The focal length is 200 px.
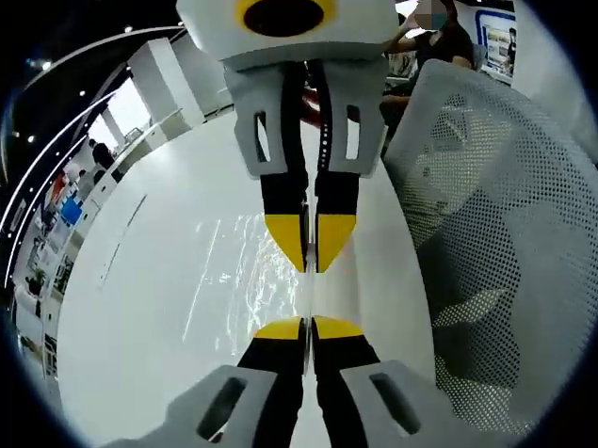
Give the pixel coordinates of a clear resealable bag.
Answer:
[237,271]

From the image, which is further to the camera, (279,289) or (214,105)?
(214,105)

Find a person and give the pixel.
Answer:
[440,40]

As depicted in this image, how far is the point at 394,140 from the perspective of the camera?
0.248 m

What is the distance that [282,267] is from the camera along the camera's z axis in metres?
0.200

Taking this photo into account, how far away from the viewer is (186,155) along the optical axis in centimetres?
50.9

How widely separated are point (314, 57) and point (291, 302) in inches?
7.20

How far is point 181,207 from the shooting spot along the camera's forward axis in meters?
0.329

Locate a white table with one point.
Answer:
[137,310]

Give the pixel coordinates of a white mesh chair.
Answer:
[496,234]

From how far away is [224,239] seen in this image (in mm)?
245

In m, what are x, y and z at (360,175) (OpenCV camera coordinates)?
(0.032, -0.026, 0.099)

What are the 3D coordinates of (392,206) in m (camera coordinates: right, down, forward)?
(0.107, -0.020, 0.210)

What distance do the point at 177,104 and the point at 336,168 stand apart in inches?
178.69

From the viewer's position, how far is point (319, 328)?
89 mm

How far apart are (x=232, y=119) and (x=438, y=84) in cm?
64.5

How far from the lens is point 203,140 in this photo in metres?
0.544

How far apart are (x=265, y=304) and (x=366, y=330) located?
0.097 meters

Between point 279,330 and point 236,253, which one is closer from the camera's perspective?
point 279,330

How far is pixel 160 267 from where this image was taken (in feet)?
0.809
